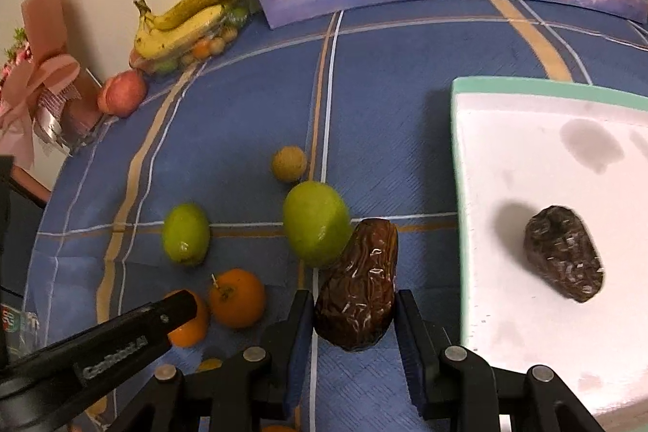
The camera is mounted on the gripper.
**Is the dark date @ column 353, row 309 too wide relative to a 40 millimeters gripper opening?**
no

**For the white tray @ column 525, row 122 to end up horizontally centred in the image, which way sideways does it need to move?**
left

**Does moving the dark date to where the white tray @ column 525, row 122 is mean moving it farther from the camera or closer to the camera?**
farther

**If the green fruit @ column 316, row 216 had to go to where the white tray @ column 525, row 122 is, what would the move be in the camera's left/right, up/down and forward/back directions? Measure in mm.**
right: 146, up: 70 and forward: 25

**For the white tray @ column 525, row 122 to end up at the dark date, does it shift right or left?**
left

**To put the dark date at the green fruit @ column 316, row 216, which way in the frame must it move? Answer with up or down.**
up

